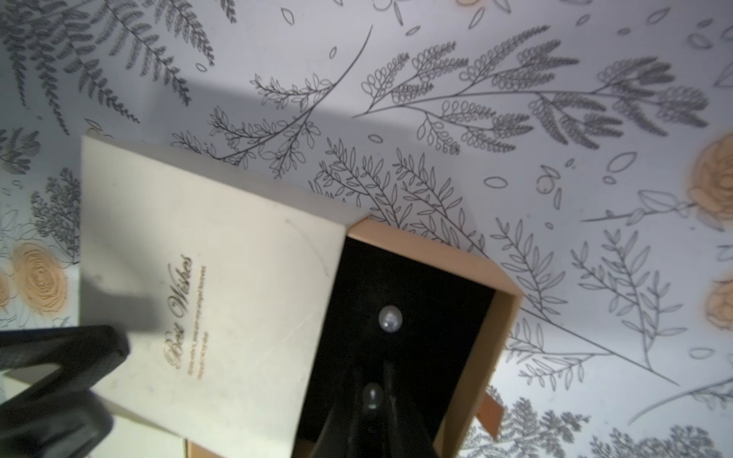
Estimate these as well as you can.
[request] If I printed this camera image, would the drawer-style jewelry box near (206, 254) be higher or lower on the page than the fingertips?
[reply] Higher.
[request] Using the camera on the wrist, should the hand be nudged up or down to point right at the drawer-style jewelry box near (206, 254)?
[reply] Up.
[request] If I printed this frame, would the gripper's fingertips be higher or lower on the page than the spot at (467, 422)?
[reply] Higher.
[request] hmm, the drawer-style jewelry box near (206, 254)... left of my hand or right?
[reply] Left.
